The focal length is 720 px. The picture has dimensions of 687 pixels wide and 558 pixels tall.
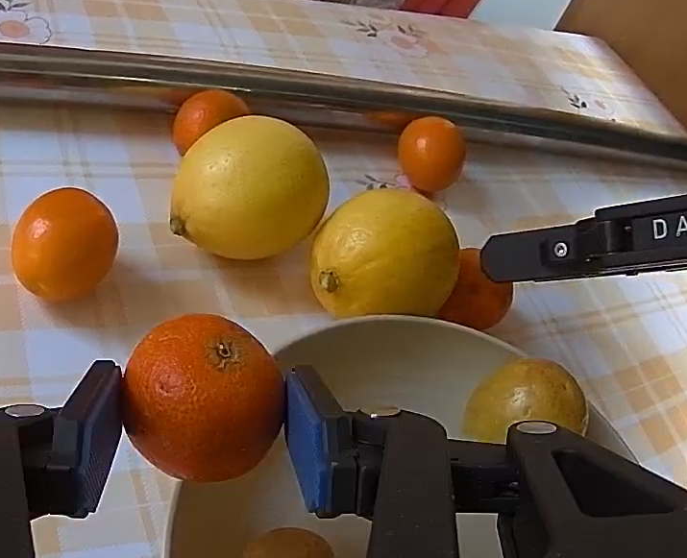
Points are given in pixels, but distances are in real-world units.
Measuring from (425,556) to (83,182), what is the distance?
0.814ft

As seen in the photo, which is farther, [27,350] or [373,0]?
[373,0]

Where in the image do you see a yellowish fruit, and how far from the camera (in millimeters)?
[526,400], 244 millimeters

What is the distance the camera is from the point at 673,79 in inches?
27.59

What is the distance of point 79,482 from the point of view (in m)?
0.097

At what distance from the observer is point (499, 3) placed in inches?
36.38

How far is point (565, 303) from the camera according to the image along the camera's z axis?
36.5 centimetres

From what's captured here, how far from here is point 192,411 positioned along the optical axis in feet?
0.454

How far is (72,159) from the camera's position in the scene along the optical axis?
0.941ft

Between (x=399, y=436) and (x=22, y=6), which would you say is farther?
(x=22, y=6)

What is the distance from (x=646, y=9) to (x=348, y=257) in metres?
0.591

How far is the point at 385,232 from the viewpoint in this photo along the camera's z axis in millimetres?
265

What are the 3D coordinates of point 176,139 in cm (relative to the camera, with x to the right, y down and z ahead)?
(-7.2, -6.1, 30.4)

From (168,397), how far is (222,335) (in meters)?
0.019

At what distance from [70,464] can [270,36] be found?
0.372 metres

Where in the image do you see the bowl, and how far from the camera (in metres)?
(391, 340), 0.265 metres

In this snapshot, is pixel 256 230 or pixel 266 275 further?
pixel 266 275

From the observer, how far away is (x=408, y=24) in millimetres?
526

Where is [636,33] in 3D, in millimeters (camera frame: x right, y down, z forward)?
(324, -249, 696)
